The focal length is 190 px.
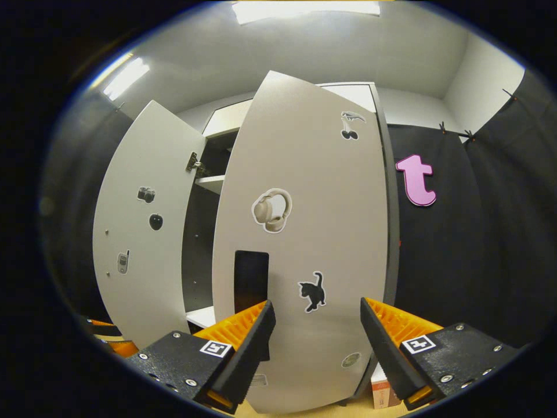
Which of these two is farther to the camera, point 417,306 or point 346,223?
point 417,306

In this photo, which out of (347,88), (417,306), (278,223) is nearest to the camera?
(278,223)

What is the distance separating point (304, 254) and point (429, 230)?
26.40 inches

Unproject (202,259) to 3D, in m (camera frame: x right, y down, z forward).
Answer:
(-0.251, 0.177, 0.544)

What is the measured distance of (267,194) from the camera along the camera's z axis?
224mm

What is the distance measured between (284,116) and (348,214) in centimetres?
19.3

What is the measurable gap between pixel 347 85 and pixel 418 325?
59.5 centimetres

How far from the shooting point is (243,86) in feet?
6.100

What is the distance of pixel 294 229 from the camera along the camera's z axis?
22.5 centimetres

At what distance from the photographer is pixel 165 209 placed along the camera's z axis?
1.338ft

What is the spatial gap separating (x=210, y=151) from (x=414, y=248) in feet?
2.813

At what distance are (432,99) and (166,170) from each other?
2402 millimetres

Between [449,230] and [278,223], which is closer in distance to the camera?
[278,223]

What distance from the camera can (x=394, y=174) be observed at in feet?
0.893

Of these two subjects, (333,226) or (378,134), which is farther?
(378,134)

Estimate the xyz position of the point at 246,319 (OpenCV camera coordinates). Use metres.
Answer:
(-0.029, 0.093, 0.117)

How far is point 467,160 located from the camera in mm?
527

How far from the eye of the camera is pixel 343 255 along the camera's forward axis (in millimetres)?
233

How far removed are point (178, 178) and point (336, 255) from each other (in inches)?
17.41

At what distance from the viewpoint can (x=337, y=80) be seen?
152.0 cm

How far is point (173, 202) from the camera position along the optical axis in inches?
17.14

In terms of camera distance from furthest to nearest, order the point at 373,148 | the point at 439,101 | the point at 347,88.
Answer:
the point at 439,101 → the point at 347,88 → the point at 373,148

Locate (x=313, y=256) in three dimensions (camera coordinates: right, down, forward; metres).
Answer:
(0.042, 0.069, 0.223)
